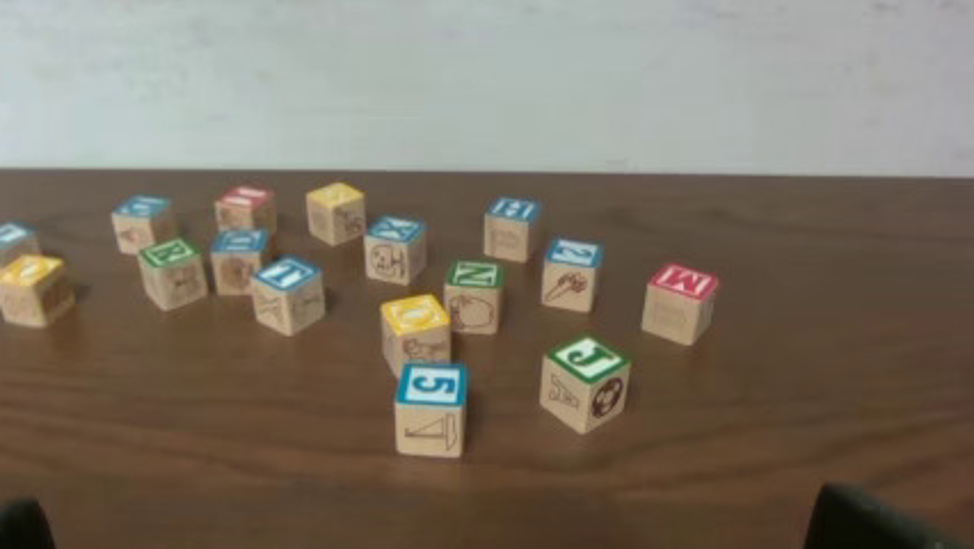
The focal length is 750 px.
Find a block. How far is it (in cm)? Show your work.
Location: (588, 371)
Opposite edges: (545, 361), (622, 406)
Apparent size = sqrt((622 - 545)**2 + (406 - 361)**2) = 89 px
Physical size ~ 4.3 cm
Depth = focal length * physical size / apparent size = 750 * 4.3 / 89 = 36.2 cm
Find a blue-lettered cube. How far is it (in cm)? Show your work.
Location: (394, 245)
Opposite edges: (395, 218), (395, 282)
Apparent size = 282 - 218 = 64 px
Physical size ~ 4.0 cm
Depth = focal length * physical size / apparent size = 750 * 4.0 / 64 = 46.9 cm
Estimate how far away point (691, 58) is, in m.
0.56
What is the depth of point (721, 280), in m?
0.47
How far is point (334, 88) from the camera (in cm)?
59.0
